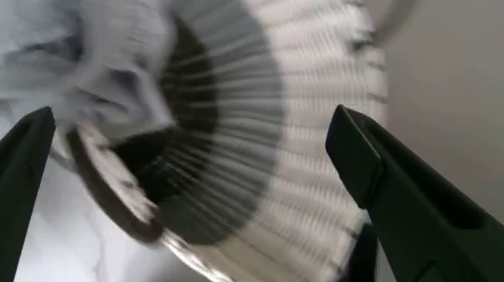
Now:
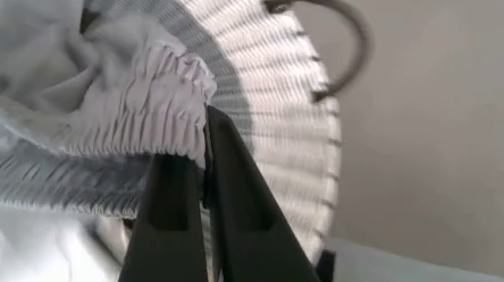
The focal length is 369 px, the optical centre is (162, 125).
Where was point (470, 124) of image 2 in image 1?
out of view
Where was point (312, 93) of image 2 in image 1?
[348, 43]
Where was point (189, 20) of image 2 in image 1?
out of view
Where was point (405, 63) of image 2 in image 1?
[458, 17]
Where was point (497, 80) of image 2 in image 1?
out of view
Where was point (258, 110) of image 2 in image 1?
[288, 70]
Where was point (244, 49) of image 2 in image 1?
[272, 1]
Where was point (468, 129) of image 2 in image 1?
out of view
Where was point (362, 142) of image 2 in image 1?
[407, 106]
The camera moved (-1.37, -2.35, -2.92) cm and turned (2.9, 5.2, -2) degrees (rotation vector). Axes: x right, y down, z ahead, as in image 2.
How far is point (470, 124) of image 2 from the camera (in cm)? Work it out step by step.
Same point in image 1: out of view, so can't triangulate
Depth by eye ~ 77.6 cm
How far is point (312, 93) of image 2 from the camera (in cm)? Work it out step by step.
Same point in image 1: (348, 43)
Lens distortion: small
Without the rotation = (348, 43) rotated by (-2.9, -5.2, 2) degrees = (309, 71)
Disparity in y = 71 - 93 = -22 px
Pixels from centre = 71 - 125 = -54 px
Depth = (focal length * move down - pixels from centre * move ahead) / disparity = (369 * (-2.35) - (-54) * (-2.92)) / (-22) = (-867.15 - 157.68) / (-22) = -1024.83 / (-22) = 46.6 cm
